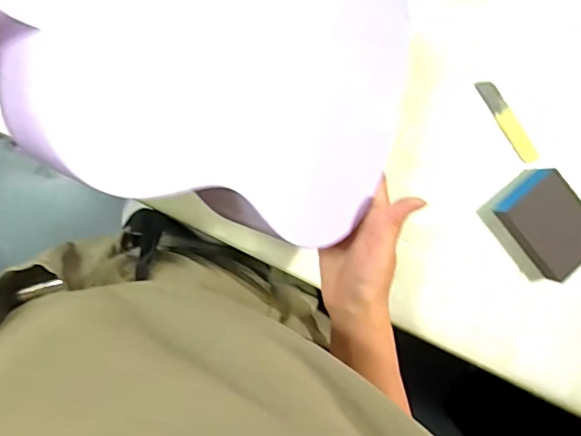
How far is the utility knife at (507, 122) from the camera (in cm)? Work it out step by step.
Opposite edges: (481, 81), (534, 162)
True size across the line of sight ≈ 9.9 cm
Apparent size = √((534 - 481)² + (162 - 81)²) = 97 px
Focal length ≈ 490 px
Depth = focal length · true size / apparent size = 490 · 9.9 / 97 = 50.0 cm
